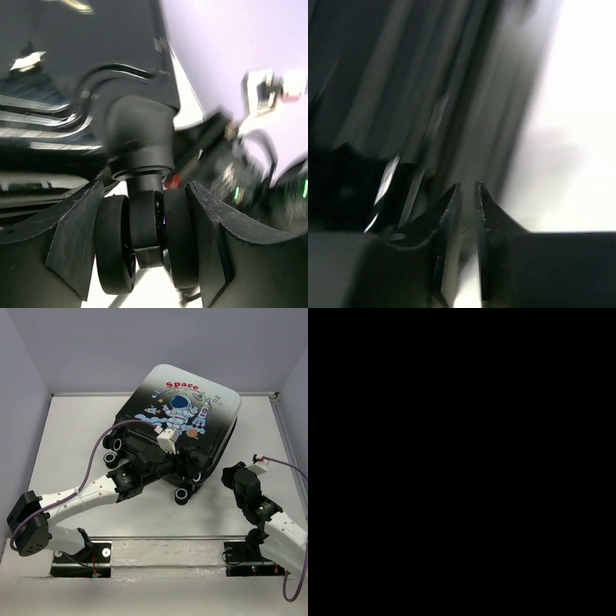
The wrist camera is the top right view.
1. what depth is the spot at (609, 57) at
22.5 cm
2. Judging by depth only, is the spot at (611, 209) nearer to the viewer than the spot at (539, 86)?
yes
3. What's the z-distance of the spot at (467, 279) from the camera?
25.2 cm
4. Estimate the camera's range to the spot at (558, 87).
24.7 cm
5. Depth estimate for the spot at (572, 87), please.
23.9 cm
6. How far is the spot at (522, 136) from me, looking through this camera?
25.7 cm
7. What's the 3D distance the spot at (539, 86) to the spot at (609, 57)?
6.8 cm
